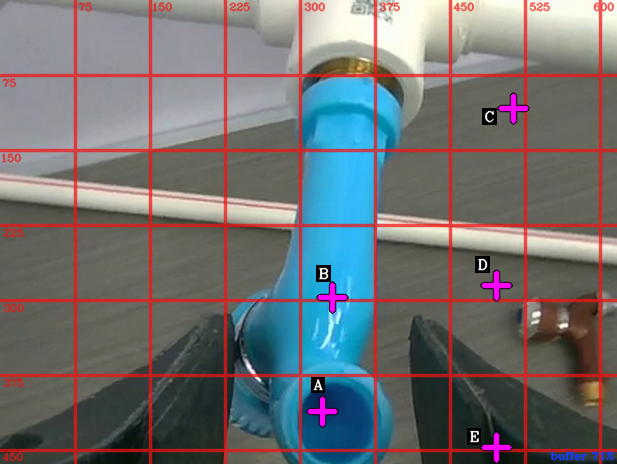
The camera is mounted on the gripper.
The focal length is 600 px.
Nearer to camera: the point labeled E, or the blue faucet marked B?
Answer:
the point labeled E
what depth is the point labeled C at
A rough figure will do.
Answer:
0.71 m
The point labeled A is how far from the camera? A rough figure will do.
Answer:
0.11 m
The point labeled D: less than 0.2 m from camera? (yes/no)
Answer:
no
